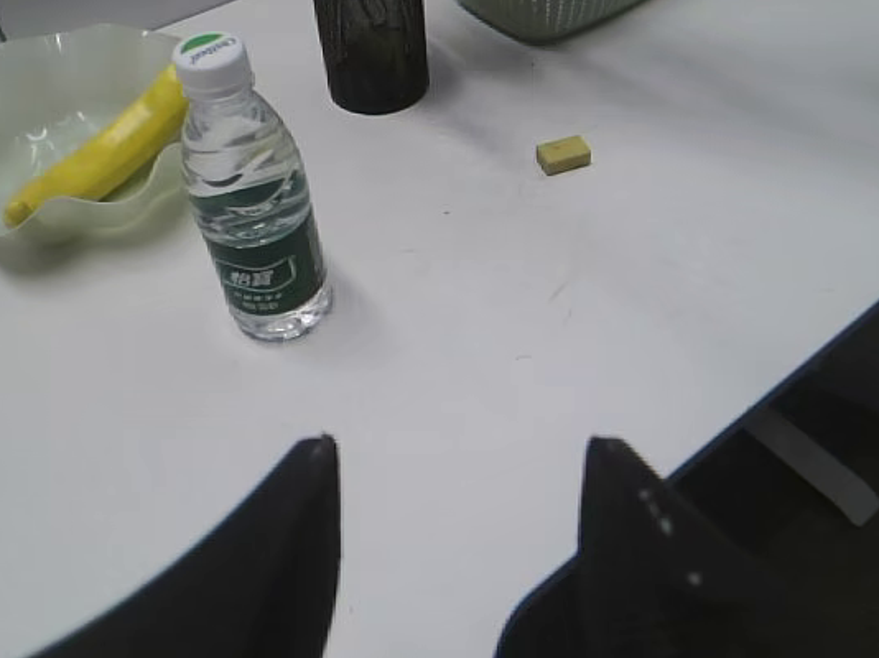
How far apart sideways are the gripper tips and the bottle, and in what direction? Left by 3.7in
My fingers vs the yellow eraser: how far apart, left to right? Right by 3.0in
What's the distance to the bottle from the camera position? 14.5in
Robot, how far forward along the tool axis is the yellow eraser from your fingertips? 16.9in
